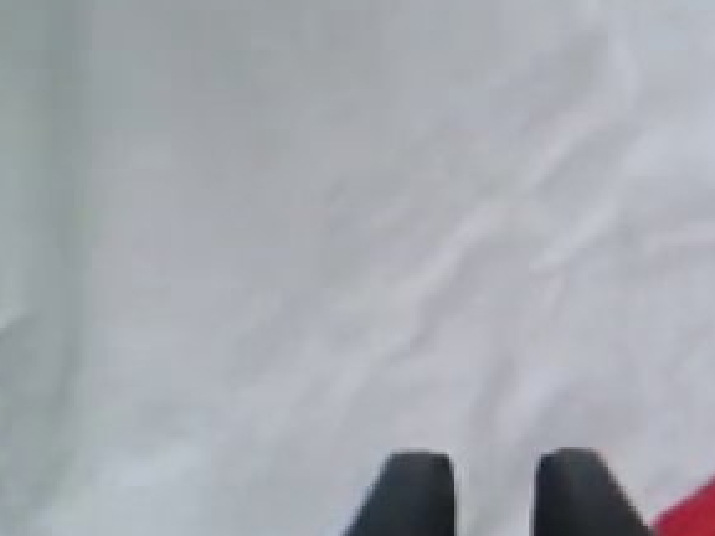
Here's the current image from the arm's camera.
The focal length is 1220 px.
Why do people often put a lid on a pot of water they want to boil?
The lid keeps the heat in, so the water boils sooner.
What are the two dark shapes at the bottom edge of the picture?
The gripper's fingertips
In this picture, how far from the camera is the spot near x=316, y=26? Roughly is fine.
312 mm
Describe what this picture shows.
A blurry close view of a wrinkled, whitish sheet-like surface, with two dark gripper fingertips at the bottom edge and a bit of something red in the corner.
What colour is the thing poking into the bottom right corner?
It is bright red.
